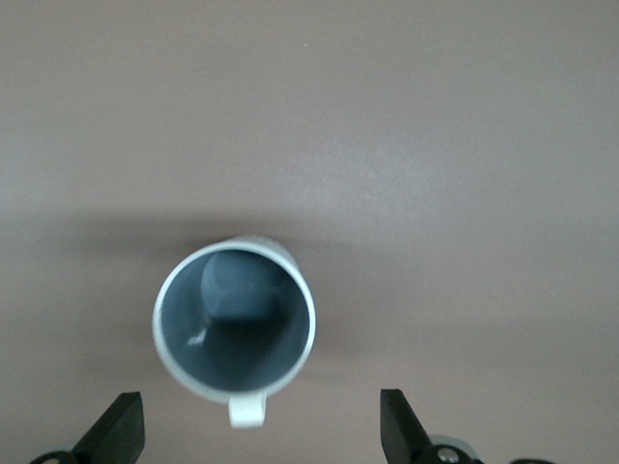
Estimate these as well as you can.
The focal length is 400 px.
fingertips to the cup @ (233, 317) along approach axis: 13 centimeters
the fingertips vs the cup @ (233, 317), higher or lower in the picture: Lower
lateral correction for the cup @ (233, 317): Left 3 centimeters
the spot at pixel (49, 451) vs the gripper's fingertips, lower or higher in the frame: Lower
